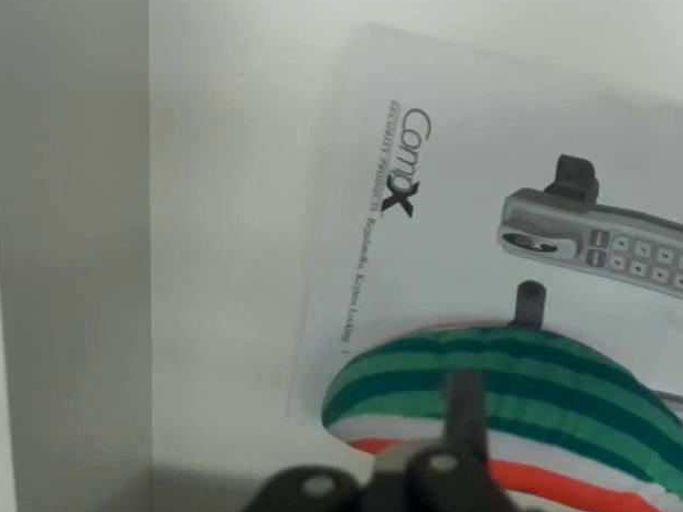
camera to the watermelon plush toy at (571,401) longer than camera to the point at (150,75)?
Answer:
Nope.
camera to the point at (363,6) longer than camera to the point at (201,375)?
Answer:
Nope.
camera to the point at (53,504) longer than camera to the point at (205,430)?
Answer:
Nope.
Depth to the printed sheet at (667,158), please. Round it. Tell me briefly.
Answer:
26 cm, roughly.
From this vantage point, how far off is the point at (84,471)? Round it. Tell me briefly.
Answer:
28 cm, roughly.
For this image, determine the depth of the point at (571,416). Round it. Tell me briefly.
Answer:
Around 24 cm.
Distance from the printed sheet at (667,158) to the point at (571,416)? Round it. Tell me briefly.
Answer:
Estimated: 9 cm.
how far is the watermelon plush toy at (571,401) from the point at (201,375) in real life
Round it. Tell me briefly.
Answer:
Best guess: 15 cm.
